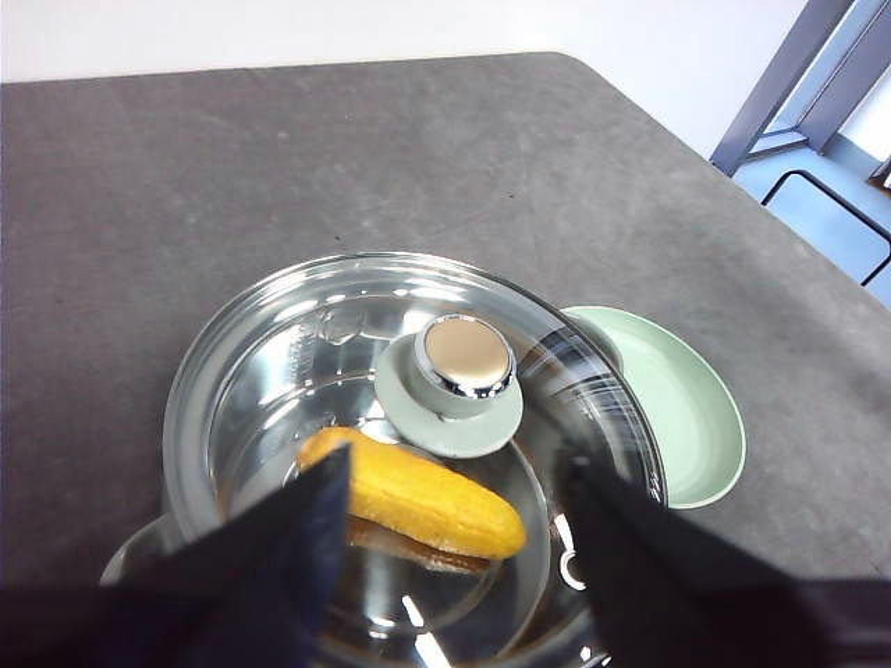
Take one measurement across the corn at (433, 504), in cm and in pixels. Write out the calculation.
Physical span ≈ 12.4 cm
Edges: (301, 450), (524, 541)
Apparent span = √((524 − 301)² + (541 − 450)²) = 241 px
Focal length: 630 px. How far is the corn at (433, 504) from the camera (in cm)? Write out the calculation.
Distance = focal length × physical span ÷ apparent span = 630 × 12.4 ÷ 241 = 32.4 cm
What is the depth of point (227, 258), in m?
0.53
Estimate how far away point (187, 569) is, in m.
0.08
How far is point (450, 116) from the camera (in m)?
0.79
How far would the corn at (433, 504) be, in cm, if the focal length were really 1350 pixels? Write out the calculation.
Distance = focal length × physical span ÷ apparent span = 1350 × 12.4 ÷ 241 = 69.5 cm
